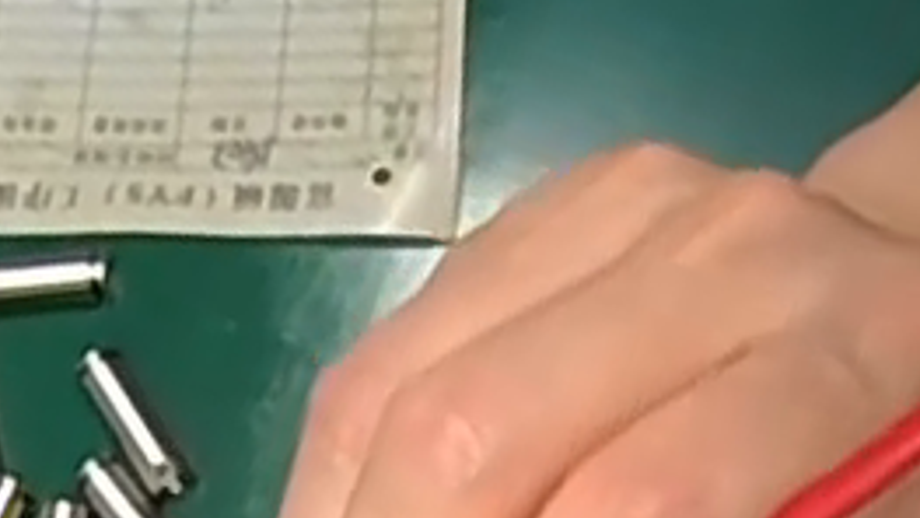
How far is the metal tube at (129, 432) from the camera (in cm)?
30.1
